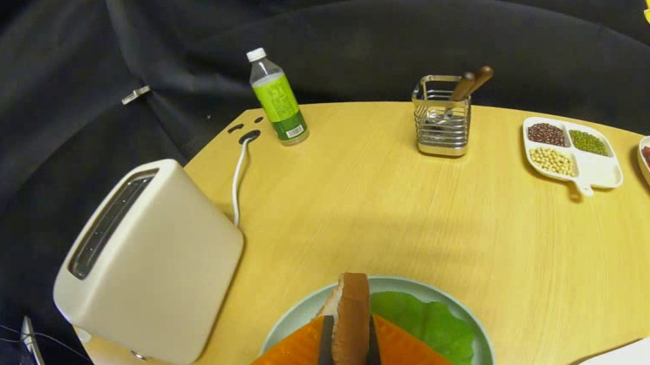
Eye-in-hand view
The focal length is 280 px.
The surface at (575, 280) vs the surface at (160, 43): is the first one nearer the camera? Reply YES or NO. YES
The leafy greens at (430, 321) vs the surface at (284, 236): is the first one nearer the camera? Reply YES or NO. YES
The round plate at (481, 343) vs the surface at (569, 236): is the first one nearer the camera? Reply YES or NO. YES
The surface at (236, 14) vs the surface at (415, 325): is the first one nearer the camera? Reply YES or NO. NO
What is the Euclidean distance between the leafy greens at (430, 321) and the round plate at (481, 343)? 50 mm
How much is the distance from the surface at (575, 280) to the surface at (284, 236)? 354 mm
Using depth, how far is the surface at (236, 14) from the surface at (415, 325)? 799 mm
